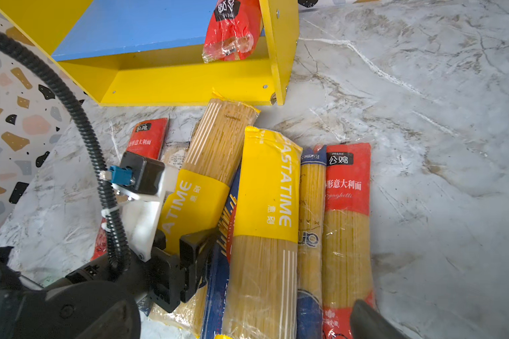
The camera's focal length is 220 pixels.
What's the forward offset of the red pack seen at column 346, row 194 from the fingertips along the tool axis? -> Approximately 19.7 cm.
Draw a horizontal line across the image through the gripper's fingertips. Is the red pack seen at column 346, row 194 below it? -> No.
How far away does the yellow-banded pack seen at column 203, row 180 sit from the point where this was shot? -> Roughly 31.3 cm from the viewpoint.
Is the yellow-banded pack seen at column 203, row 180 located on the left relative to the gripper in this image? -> yes
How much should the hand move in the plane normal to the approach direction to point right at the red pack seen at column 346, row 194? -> Move the gripper 14.4 cm right and 5.9 cm down.
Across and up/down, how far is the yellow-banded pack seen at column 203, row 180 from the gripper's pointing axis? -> You'd move 5.0 cm left and 5.0 cm down.
